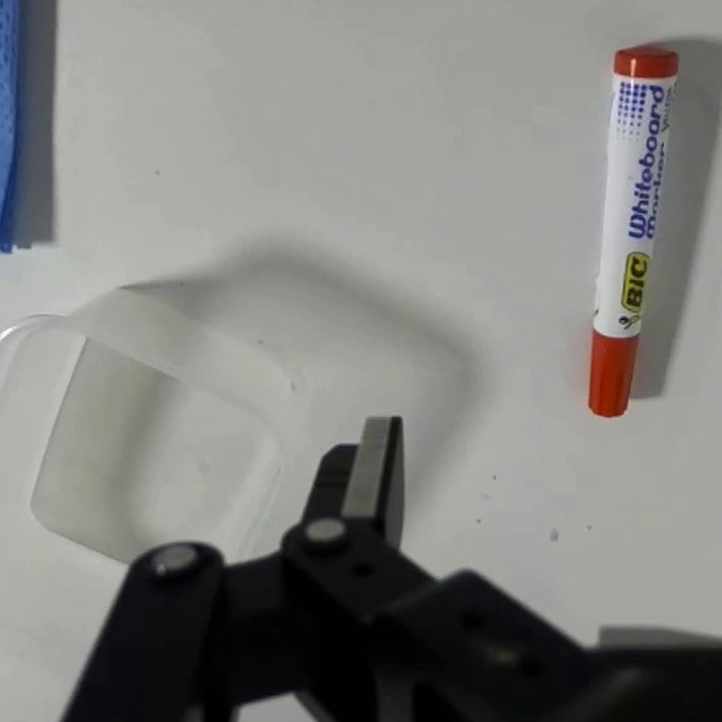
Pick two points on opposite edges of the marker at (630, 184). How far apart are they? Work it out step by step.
Actual span: about 13.6 cm
Edges: (601, 416), (648, 46)
Apparent span = sqrt((648 - 601)^2 + (416 - 46)^2) = 373 px
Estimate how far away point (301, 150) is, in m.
0.31
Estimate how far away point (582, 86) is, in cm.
29.4
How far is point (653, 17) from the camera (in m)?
0.28
